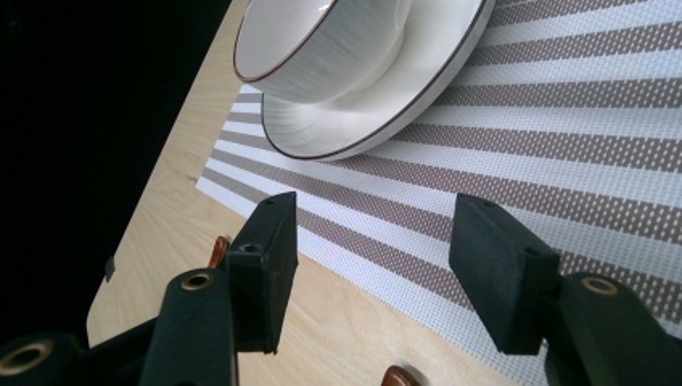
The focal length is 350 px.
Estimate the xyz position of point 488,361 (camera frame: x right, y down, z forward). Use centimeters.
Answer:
(5.5, 6.3, 13.0)

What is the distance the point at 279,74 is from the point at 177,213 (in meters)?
0.296

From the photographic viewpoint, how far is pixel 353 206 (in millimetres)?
207

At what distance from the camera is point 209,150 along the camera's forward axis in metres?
0.400

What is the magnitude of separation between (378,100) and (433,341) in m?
0.135

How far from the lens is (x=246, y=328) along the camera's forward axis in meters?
0.077

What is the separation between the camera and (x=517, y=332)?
0.238 ft

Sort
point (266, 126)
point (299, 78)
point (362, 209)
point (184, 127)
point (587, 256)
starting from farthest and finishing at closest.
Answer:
point (184, 127) → point (266, 126) → point (362, 209) → point (299, 78) → point (587, 256)

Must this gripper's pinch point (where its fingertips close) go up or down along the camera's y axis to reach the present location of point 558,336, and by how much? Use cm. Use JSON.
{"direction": "down", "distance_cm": 2.0}

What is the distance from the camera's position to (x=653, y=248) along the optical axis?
108 millimetres

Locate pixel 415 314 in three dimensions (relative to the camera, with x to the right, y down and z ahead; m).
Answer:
(0.034, 0.054, 0.156)

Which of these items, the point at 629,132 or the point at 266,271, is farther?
the point at 629,132

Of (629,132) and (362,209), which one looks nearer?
(629,132)

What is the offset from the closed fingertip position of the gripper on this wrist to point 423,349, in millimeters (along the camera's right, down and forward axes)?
(27, 60, 36)

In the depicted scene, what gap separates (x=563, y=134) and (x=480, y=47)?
0.230ft

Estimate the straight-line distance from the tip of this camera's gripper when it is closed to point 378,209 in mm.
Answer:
81

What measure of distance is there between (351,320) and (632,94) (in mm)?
153

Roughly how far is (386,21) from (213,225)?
244 millimetres

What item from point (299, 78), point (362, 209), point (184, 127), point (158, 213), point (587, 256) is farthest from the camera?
point (184, 127)

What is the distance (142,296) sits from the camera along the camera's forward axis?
0.393 meters

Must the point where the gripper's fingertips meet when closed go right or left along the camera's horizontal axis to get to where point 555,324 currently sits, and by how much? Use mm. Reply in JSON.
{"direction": "right", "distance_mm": 32}

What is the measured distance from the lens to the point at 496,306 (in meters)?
0.078

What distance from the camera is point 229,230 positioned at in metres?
0.303

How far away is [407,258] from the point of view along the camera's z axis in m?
0.169

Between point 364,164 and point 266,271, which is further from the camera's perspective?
point 364,164

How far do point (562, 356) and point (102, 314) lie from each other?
569 millimetres

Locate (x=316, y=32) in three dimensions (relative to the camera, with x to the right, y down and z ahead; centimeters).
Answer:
(-1.1, -7.0, 15.3)
